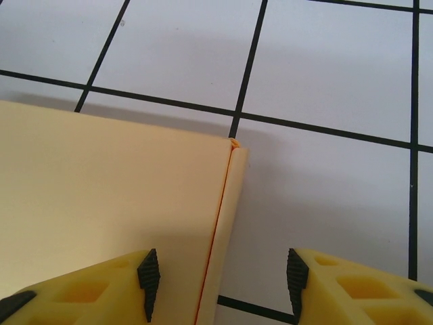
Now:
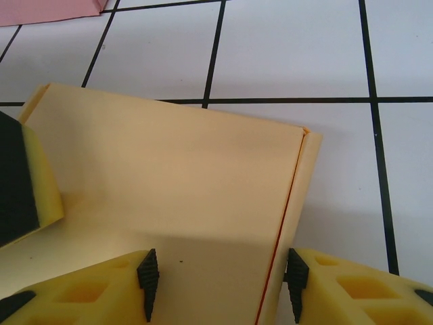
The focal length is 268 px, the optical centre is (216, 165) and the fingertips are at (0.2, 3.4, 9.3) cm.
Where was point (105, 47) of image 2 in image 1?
[125, 24]
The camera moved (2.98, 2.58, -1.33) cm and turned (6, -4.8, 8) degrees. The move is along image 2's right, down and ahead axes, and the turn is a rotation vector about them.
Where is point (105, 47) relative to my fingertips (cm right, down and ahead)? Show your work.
In image 1: (125, 24)
Lens distortion: small
With the camera's turn undone = (125, 24) rotated by (-6, 4.8, -8) degrees = (137, 72)
Shift in x = 137 - 105 = 32 px
Pixels from centre = 137 - 216 = -79 px
Depth = (focal length * move right - pixels from centre * move ahead) / shift = (268 * 2.98 - (-79) * (-1.33)) / 32 = (798.64 - 105.07) / 32 = 693.57 / 32 = 21.7 cm
Right of the camera = (x - centre x) * depth / focal length = (105 - 216) * 21.7 / 268 = -9.0 cm
Down from the camera = (y - centre y) * depth / focal length = (47 - 165) * 21.7 / 268 = -9.6 cm
From the fingertips = (right, down, depth) - fingertips = (-9.0, -9.6, 21.7) - (0.2, 3.4, 9.3) = (-9.2, -13.0, 12.4) cm
Would the fingertips close on that exact spot? no
